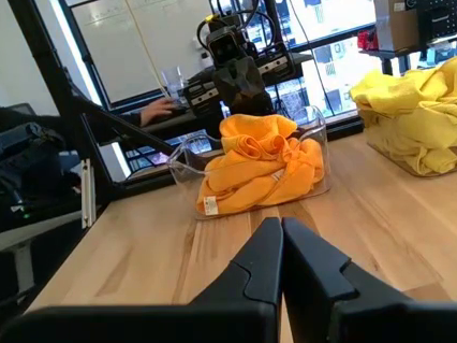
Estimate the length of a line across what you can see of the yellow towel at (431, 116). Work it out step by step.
Real size: about 14.8 cm
Endpoints: (423, 70), (442, 172)
Apparent size = sqrt((442 - 423)^2 + (172 - 70)^2) = 104 px
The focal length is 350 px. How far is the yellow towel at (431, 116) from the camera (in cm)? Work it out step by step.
Depth = focal length * real size / apparent size = 350 * 14.8 / 104 = 49.8 cm
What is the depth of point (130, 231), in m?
0.61
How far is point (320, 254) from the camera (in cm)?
7.9
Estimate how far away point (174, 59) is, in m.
3.41
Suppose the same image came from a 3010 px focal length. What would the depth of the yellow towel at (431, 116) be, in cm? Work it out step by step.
Depth = focal length * real size / apparent size = 3010 * 14.8 / 104 = 428.3 cm
